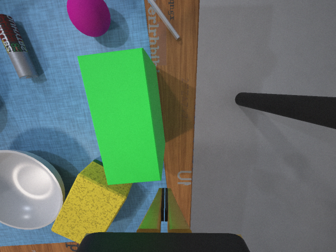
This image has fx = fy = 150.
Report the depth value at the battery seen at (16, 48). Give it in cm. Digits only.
16.8
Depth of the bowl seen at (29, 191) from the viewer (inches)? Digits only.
8.9
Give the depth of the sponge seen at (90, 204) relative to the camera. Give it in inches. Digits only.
7.3
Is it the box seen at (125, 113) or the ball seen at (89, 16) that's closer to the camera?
box
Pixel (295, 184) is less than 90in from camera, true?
Yes.
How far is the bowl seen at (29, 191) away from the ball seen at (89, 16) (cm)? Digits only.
25.9
